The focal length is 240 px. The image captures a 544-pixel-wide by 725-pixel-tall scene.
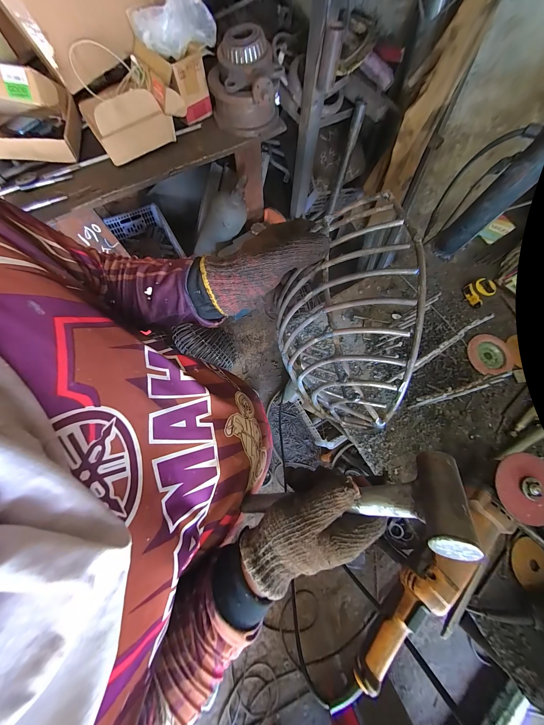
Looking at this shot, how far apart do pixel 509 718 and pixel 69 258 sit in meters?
1.900

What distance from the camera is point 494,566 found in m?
0.379

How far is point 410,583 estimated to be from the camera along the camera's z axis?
0.339 m

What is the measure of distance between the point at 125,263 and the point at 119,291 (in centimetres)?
3.6

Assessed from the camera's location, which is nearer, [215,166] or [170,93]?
[170,93]

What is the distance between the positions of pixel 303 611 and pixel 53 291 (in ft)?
4.834

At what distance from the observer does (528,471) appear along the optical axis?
339 millimetres

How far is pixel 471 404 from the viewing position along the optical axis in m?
0.459

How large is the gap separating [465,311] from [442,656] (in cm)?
151.6

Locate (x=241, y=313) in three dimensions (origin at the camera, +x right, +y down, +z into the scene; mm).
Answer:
(-181, -293, 1439)

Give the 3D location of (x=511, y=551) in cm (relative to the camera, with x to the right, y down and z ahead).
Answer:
(38.2, 30.2, 38.5)

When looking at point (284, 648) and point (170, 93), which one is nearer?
point (170, 93)

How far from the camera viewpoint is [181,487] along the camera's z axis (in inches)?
9.20

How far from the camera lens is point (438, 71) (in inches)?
24.87

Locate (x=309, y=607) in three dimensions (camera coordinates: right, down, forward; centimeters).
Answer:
(16.5, 108.1, 106.6)

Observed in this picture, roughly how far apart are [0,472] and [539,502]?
1.808ft

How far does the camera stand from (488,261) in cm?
54.7

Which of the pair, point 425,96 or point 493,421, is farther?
point 425,96

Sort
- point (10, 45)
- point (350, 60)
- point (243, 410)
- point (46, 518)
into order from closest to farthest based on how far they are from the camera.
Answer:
point (46, 518) → point (243, 410) → point (350, 60) → point (10, 45)

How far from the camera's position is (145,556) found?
17.0 cm

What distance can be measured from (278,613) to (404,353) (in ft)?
4.112

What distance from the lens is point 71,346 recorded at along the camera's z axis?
0.548 feet

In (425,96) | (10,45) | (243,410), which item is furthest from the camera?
(10,45)
